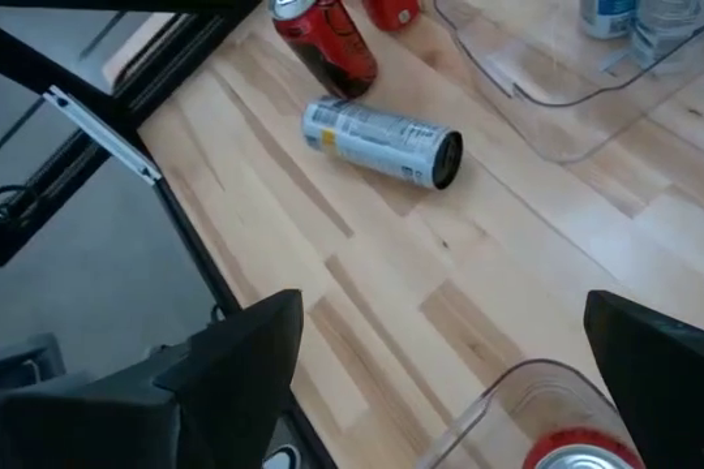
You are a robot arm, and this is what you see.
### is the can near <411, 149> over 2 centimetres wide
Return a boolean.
true

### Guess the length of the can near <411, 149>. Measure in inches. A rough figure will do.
Best guess, 6 inches.

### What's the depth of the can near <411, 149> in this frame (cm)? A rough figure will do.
Close to 37 centimetres.

